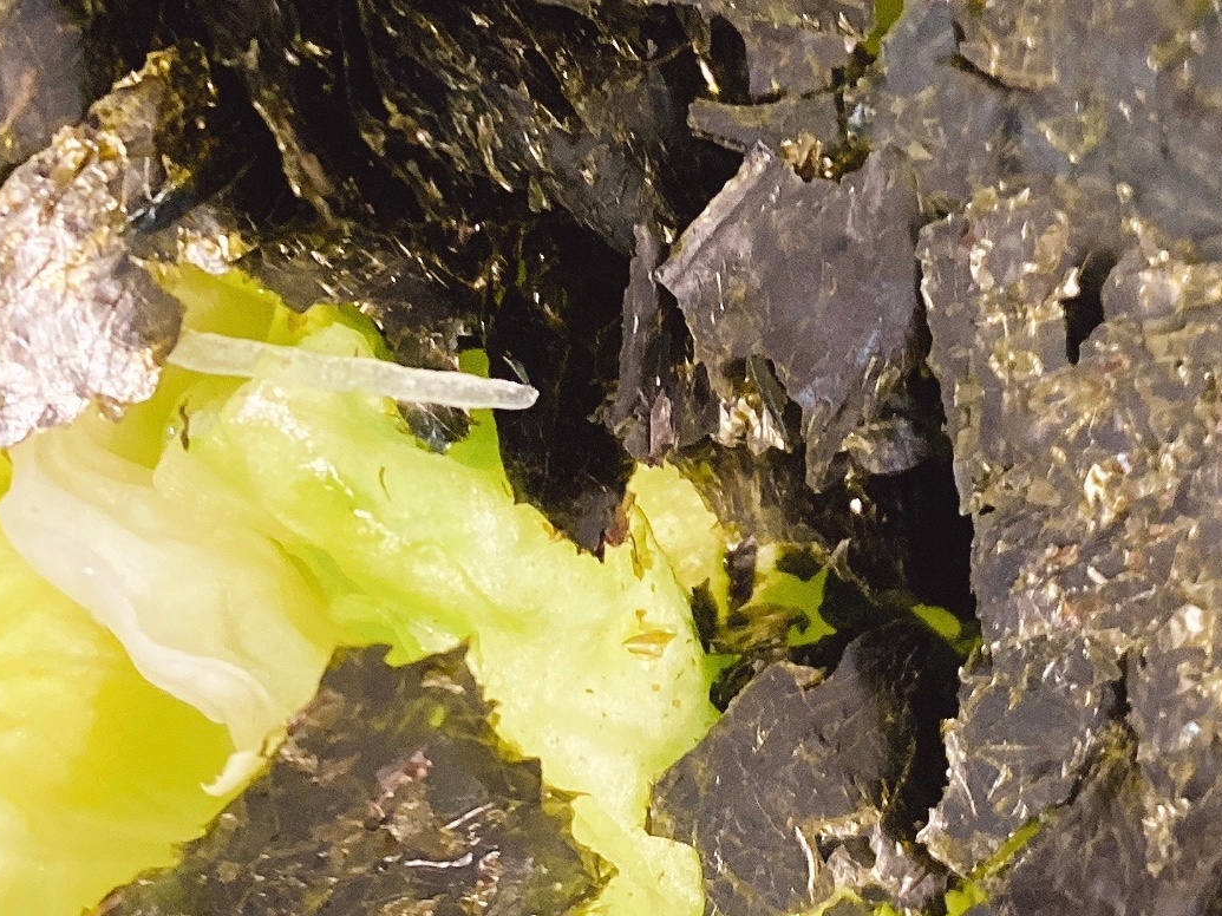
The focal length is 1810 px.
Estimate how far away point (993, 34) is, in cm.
7.3
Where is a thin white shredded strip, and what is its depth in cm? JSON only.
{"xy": [348, 372], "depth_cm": 9.1}
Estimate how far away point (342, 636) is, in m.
0.096
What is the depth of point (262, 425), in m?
0.094
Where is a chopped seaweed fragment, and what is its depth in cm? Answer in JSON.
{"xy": [34, 273], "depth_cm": 8.1}
